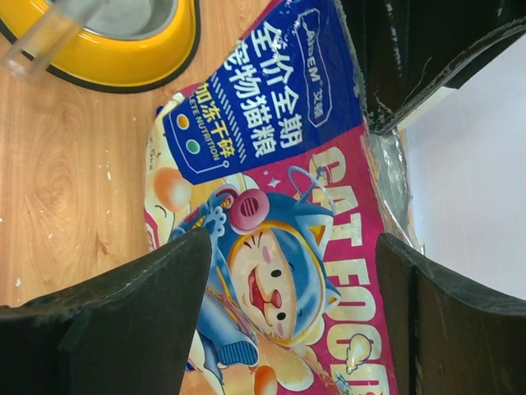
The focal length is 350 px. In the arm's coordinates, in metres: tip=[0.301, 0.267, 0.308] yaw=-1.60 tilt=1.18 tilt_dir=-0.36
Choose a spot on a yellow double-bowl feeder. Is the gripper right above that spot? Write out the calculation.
Yellow double-bowl feeder: at (123, 53)
Going straight down, the gripper lands at: (135, 252)
Gap right in the image ≈ -0.036 m
Gap up in the image ≈ 0.202 m
Image right, in the arm's axes = (cos(yaw), sin(yaw)) = (cos(-1.60), sin(-1.60)) = (-0.029, -1.000)
Image up, in the arm's axes = (-sin(yaw), cos(yaw)) = (1.000, -0.029)
Move = gap right × image right + gap up × image up = -0.036 × (-0.029, -1.000) + 0.202 × (1.000, -0.029) = (0.203, 0.030) m
New position = tip + move = (0.301, 0.267) + (0.203, 0.030) = (0.504, 0.297) m
Distance to move = √(0.203² + 0.030²) = 0.205 m
Lined up (within 0.02 m)? 0.205 ≥ 0.02, so no
